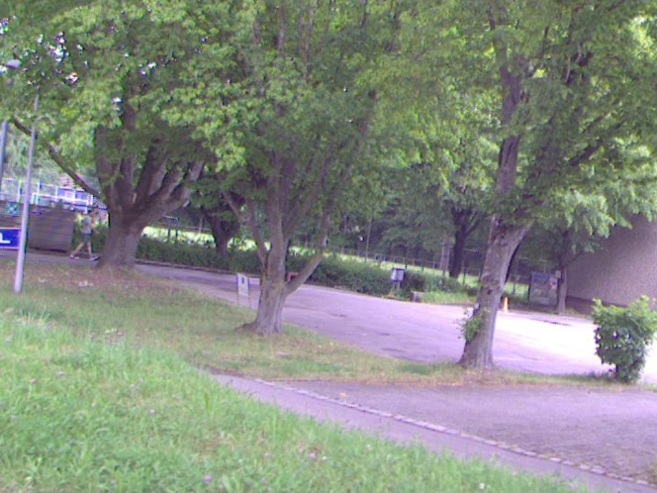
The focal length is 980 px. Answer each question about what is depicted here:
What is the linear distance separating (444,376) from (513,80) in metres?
4.75

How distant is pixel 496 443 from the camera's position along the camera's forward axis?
433 inches

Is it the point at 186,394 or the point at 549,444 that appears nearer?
the point at 186,394

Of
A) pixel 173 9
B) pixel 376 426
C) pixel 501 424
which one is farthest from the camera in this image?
pixel 173 9

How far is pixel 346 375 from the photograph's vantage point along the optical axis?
46.4 feet

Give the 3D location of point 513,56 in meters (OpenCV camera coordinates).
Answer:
(2.61, -2.59, 13.66)

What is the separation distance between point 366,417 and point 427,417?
90cm

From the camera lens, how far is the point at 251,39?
51.3 feet

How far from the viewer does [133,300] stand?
21600 mm

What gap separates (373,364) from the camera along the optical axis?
15.6 metres

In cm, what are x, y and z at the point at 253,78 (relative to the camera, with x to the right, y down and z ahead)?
(-111, -252, 1575)

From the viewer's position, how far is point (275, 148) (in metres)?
15.4

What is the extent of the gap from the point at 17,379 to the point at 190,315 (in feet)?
44.6

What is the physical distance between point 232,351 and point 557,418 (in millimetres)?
5343

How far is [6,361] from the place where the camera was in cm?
690

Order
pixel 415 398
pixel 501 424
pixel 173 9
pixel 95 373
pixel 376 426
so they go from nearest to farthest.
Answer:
pixel 95 373, pixel 376 426, pixel 501 424, pixel 415 398, pixel 173 9

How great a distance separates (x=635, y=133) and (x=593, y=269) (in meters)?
27.6

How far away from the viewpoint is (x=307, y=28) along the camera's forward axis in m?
18.2

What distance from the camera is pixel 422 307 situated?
32.3 metres

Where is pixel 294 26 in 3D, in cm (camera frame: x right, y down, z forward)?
(-56, -388, 1844)

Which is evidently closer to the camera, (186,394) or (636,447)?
(186,394)

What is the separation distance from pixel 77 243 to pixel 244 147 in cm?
2515

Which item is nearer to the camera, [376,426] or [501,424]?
[376,426]
